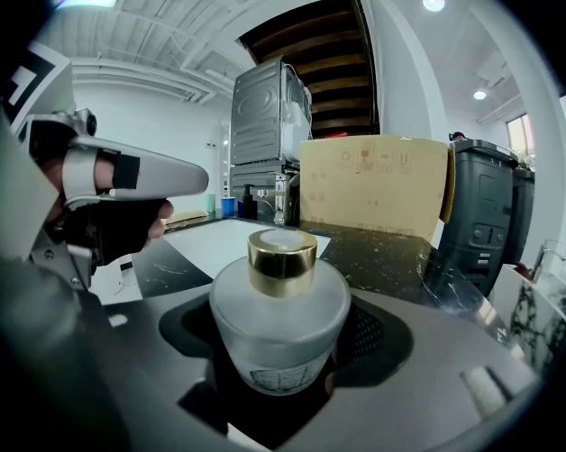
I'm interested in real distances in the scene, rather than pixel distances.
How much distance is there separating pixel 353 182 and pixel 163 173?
46.7cm

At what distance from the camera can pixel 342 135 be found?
555 millimetres

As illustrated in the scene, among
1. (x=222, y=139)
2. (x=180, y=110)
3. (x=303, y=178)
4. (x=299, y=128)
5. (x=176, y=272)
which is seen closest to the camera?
(x=176, y=272)

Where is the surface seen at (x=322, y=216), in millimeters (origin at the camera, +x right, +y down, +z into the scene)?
(146, -35, 495)

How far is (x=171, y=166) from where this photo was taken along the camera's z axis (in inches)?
2.79

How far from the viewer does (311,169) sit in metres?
0.464

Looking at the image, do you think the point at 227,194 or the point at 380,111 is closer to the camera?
the point at 380,111

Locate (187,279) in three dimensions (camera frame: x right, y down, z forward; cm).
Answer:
(-13.2, 7.6, 16.3)

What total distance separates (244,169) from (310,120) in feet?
2.321

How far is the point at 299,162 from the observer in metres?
0.935

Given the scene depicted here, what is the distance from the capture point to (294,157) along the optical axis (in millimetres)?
854

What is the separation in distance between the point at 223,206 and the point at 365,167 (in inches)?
23.23

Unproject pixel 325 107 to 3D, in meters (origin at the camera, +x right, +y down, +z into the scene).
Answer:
(0.576, -1.590, 1.430)

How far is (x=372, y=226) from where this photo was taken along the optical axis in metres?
0.414

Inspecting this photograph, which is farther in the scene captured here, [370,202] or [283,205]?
[283,205]

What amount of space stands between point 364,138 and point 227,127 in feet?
9.510

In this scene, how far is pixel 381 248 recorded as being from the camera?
273 millimetres

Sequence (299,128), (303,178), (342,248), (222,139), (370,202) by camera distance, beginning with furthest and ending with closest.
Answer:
1. (222,139)
2. (299,128)
3. (303,178)
4. (370,202)
5. (342,248)

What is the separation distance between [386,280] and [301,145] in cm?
48.3

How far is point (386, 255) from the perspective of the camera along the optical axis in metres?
0.237

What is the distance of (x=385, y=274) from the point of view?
0.581ft

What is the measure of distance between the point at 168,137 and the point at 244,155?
1.779 metres

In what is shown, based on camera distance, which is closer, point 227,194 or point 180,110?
point 180,110
